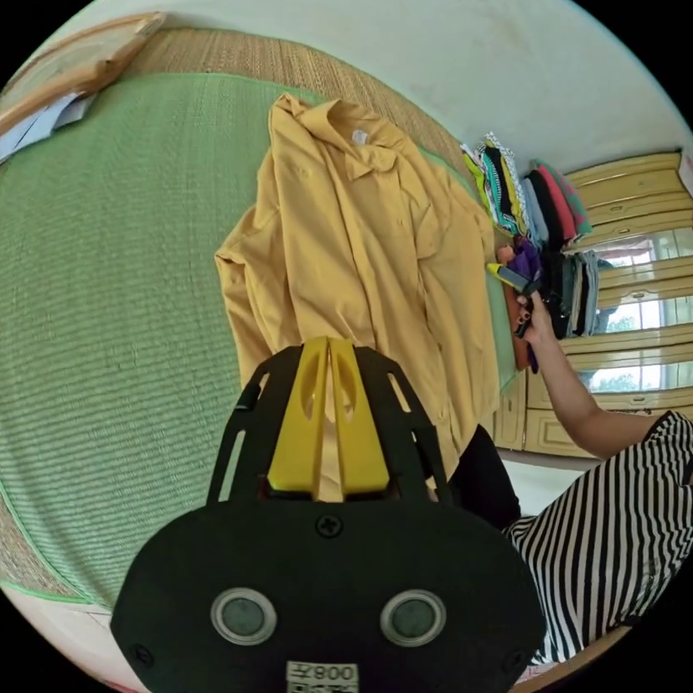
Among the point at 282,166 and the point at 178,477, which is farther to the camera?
the point at 282,166

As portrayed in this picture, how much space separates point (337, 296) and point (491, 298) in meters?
0.520

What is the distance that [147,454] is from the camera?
0.152 meters

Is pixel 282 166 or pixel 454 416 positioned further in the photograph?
pixel 454 416

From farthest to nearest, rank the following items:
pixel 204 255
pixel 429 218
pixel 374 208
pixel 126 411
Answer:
1. pixel 429 218
2. pixel 374 208
3. pixel 204 255
4. pixel 126 411

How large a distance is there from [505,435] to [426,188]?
170.9 cm

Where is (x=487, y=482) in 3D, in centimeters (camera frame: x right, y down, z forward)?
(29.9, 28.0, 39.6)

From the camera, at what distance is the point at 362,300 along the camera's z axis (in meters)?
0.287

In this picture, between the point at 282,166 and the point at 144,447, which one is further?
the point at 282,166

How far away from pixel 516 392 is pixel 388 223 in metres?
1.577

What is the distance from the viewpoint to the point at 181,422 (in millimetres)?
176

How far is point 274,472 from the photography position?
0.062m

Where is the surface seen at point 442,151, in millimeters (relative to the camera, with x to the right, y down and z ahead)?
(310, -603, 550)

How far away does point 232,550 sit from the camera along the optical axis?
38 millimetres

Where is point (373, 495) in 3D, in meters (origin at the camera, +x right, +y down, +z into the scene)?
(0.008, 0.044, 0.061)

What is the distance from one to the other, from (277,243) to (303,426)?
21.5cm

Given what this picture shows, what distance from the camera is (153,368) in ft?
0.544

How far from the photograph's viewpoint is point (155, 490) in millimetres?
148

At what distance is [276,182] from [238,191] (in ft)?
0.148

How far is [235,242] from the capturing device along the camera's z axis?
0.671ft

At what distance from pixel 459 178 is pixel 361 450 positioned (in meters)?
0.827

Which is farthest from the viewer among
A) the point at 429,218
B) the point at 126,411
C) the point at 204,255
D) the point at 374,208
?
the point at 429,218

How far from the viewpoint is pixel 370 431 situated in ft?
0.251
